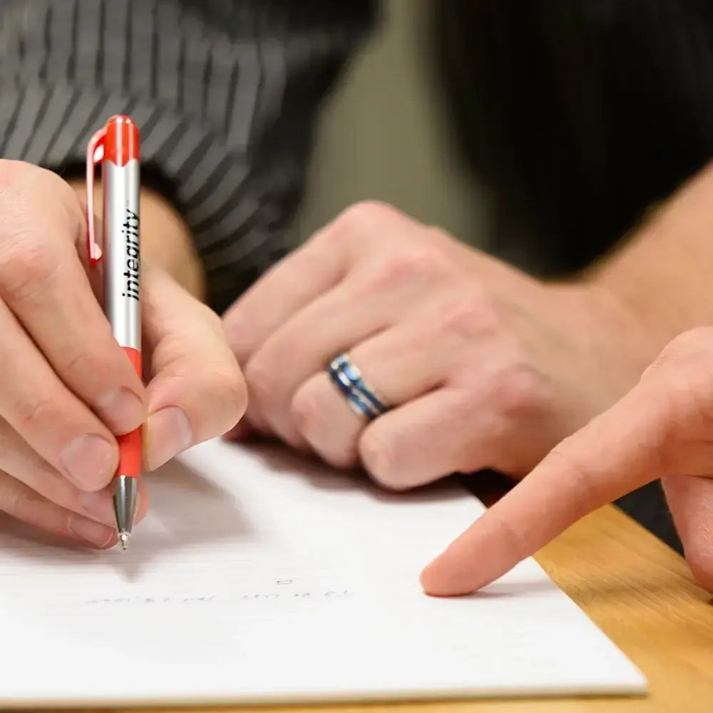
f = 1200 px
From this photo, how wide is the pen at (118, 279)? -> ~1.1 cm
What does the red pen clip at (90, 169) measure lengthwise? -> ~4.2 cm
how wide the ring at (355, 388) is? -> ~0.8 cm
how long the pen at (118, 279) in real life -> ~12.6 cm
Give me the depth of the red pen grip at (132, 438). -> ~32.9 cm
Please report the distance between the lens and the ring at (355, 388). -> ~39.7 cm
